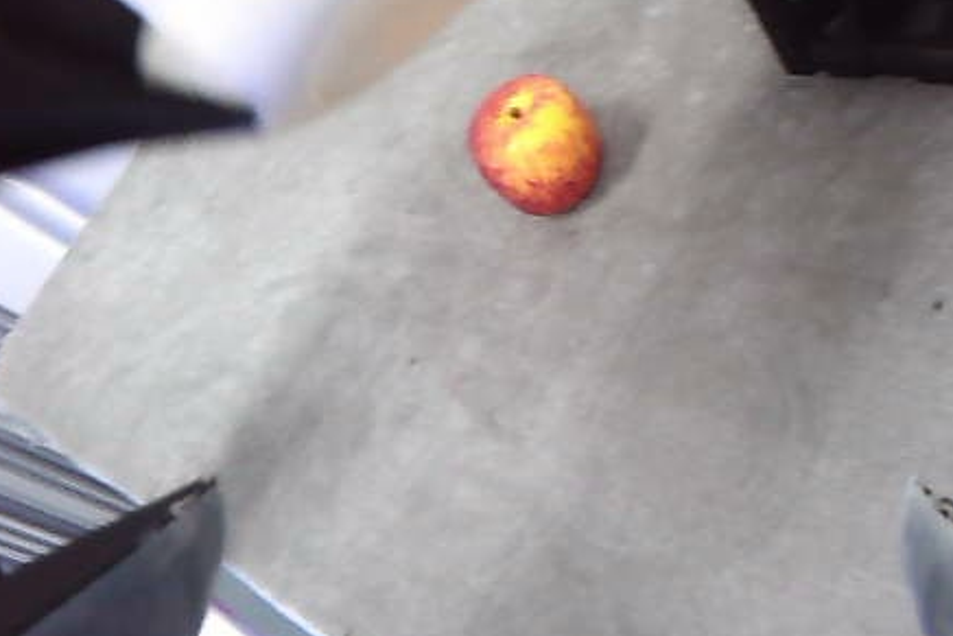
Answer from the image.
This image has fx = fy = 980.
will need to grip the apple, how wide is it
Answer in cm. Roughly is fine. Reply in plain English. Approximately 8 centimeters.
